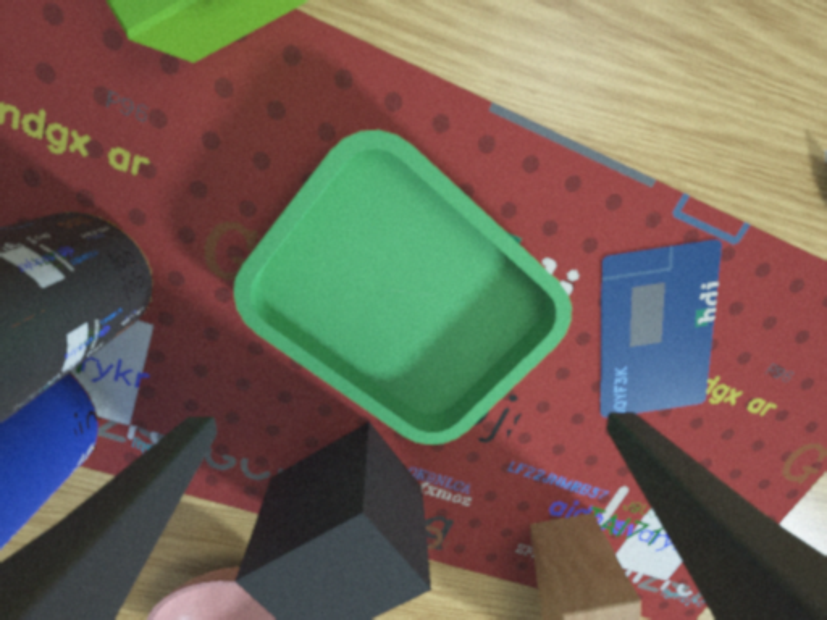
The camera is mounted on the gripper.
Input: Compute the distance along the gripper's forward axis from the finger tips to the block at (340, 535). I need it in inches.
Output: 1.6
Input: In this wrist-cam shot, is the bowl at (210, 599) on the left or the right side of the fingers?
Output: left
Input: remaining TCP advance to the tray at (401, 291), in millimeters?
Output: 97
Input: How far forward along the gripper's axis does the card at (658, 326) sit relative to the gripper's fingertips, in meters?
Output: 0.105
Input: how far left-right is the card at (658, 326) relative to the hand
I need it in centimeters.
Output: right 11.8
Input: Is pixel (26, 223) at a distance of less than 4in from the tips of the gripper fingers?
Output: No.
